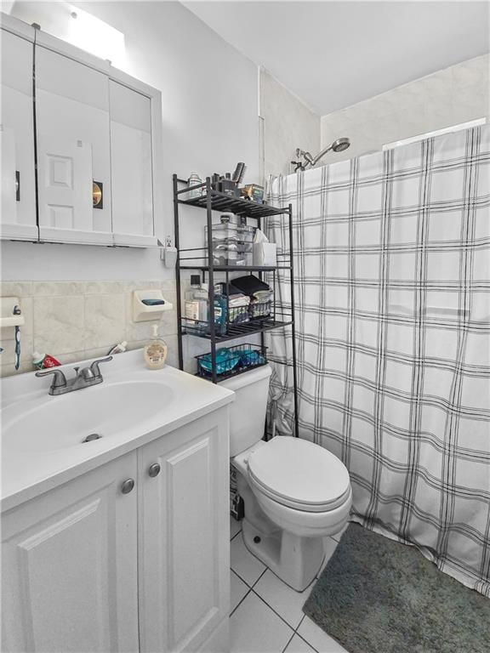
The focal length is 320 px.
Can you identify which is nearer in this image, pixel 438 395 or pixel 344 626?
pixel 344 626

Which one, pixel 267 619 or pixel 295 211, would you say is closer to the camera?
pixel 267 619

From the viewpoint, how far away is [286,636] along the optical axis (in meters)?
1.11

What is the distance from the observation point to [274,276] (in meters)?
1.83

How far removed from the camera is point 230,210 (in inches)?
64.4

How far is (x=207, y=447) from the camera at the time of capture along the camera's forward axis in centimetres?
96

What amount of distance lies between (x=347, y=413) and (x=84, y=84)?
1720 mm

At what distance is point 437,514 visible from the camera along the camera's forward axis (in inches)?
54.4

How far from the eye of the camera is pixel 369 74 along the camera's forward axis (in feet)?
5.99

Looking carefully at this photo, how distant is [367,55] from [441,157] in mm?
855

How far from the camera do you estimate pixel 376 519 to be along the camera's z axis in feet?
5.13

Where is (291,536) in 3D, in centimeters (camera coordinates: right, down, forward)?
(19, 84, 128)

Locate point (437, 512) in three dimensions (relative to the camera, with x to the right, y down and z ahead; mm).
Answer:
(831, 801, 1381)

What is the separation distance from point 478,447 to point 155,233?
154 cm

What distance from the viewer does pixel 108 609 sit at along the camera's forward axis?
0.74 meters

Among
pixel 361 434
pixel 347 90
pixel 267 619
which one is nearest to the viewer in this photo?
pixel 267 619

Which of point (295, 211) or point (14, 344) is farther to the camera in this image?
point (295, 211)

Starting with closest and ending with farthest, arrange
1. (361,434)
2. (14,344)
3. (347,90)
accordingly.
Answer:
1. (14,344)
2. (361,434)
3. (347,90)

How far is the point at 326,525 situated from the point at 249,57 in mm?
2206

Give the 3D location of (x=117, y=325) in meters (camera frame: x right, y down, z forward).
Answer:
(-0.48, 0.00, 1.22)

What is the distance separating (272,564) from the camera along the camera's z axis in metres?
1.35

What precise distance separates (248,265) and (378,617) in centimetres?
150

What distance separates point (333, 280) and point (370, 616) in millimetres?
1370
